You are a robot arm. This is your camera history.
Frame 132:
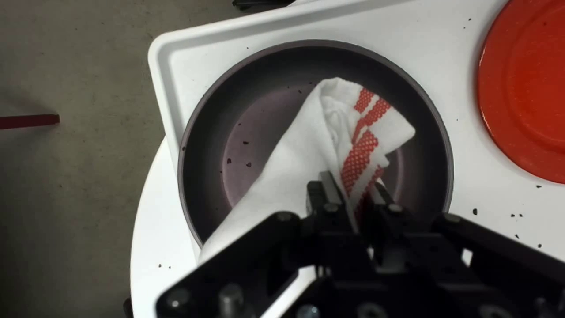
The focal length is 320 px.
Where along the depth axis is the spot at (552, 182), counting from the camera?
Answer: 0.407 m
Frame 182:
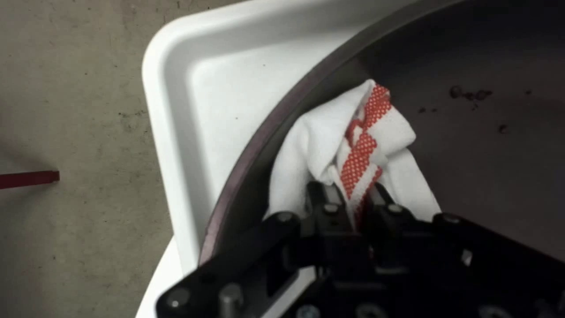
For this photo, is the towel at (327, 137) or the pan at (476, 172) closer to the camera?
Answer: The towel
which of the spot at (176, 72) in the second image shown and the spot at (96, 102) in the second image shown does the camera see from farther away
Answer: The spot at (96, 102) in the second image shown
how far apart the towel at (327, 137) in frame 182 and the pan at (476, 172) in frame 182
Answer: 0.095 m
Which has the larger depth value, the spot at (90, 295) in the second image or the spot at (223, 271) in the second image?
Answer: The spot at (90, 295) in the second image
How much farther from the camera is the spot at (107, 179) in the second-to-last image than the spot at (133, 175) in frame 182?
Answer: 0.241 m
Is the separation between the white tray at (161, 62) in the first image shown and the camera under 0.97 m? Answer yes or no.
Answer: Yes
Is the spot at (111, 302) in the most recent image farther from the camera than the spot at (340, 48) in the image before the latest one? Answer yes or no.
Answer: Yes
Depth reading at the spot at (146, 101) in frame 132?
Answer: 1.207 m
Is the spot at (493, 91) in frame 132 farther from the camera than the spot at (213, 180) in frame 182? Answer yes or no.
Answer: Yes
